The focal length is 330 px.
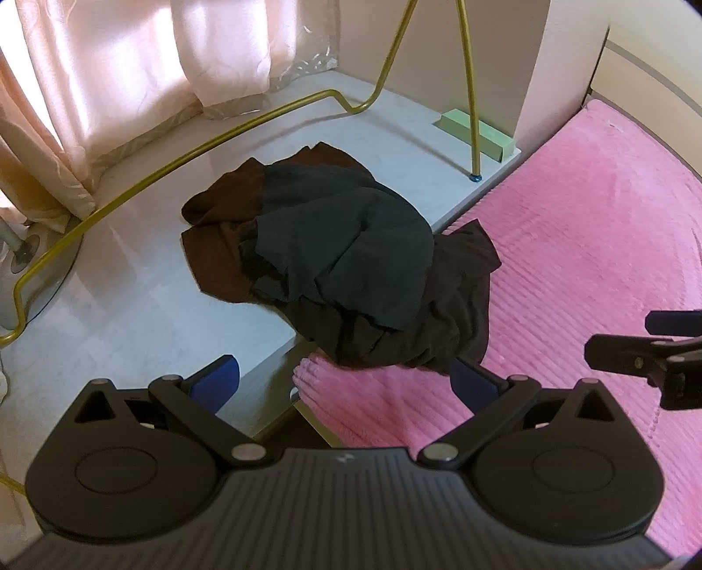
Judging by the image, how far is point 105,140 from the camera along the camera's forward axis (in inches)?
18.24

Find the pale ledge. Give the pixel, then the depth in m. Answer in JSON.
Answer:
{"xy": [132, 272], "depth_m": 0.460}

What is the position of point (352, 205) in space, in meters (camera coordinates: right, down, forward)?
(0.002, -0.131, 0.446)

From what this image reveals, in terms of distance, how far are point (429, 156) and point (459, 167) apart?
2.40 inches

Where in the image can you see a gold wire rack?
(212,143)

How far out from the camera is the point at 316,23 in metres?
0.545

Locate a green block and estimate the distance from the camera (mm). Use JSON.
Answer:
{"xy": [492, 142], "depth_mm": 559}

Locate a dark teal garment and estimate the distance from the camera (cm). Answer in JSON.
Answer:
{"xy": [342, 245], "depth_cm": 42.0}

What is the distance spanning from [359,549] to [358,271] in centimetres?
37.2

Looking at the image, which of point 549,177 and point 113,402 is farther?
point 549,177

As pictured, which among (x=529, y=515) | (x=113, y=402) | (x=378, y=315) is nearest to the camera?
(x=529, y=515)

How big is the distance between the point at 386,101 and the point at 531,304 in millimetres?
546

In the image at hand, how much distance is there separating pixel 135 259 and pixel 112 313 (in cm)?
10.5

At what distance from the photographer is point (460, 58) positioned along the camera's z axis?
1.669ft

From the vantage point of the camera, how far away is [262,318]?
0.432 metres

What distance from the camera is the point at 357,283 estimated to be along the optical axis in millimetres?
401

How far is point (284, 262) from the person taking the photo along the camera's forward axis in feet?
1.269

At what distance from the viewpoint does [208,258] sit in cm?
46.4

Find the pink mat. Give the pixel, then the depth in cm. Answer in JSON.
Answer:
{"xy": [591, 245], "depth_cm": 49.3}

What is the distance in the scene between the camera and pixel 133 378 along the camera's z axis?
376mm

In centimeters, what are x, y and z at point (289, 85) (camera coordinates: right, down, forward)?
(-14.9, -51.1, 65.2)

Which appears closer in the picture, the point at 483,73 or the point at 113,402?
the point at 113,402
